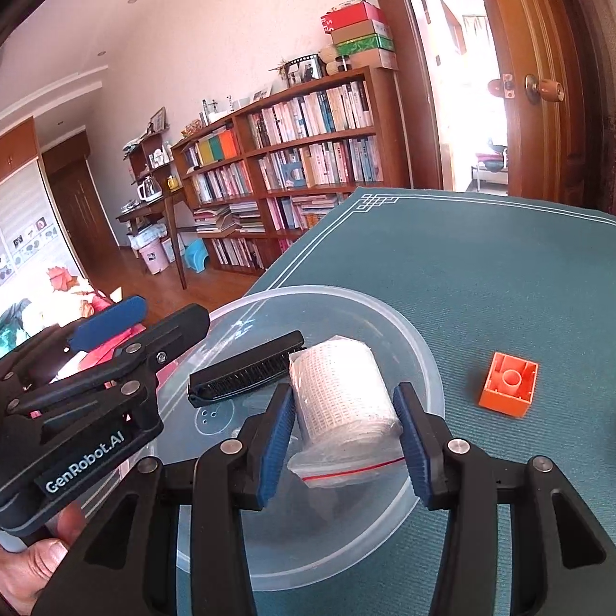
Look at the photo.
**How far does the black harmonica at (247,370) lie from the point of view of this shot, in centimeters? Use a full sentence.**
In this image, the depth of the black harmonica at (247,370) is roughly 19.6 centimeters.

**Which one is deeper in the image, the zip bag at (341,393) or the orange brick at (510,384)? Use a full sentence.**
Comparing the zip bag at (341,393) and the orange brick at (510,384), the more distant object is the orange brick.

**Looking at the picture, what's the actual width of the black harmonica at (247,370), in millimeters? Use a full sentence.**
Side to side, the width of the black harmonica at (247,370) is about 29 millimeters.

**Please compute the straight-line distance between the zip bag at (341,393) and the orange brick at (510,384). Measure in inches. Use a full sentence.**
Going straight from the zip bag at (341,393) to the orange brick at (510,384) covers 4.8 inches.

